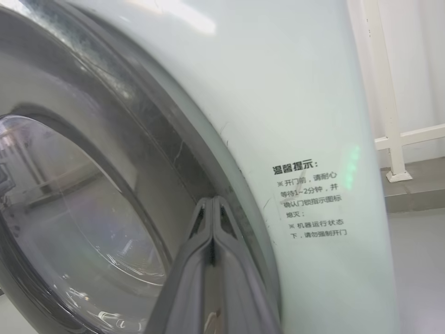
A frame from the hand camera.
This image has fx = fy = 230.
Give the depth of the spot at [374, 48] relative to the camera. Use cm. about 72.8 cm
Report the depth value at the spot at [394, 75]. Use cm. about 76.4 cm
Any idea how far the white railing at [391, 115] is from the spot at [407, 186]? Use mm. about 233 mm
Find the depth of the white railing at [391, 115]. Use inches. about 30.0 in
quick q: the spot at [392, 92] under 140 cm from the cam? yes
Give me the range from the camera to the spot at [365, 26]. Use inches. about 28.6 in
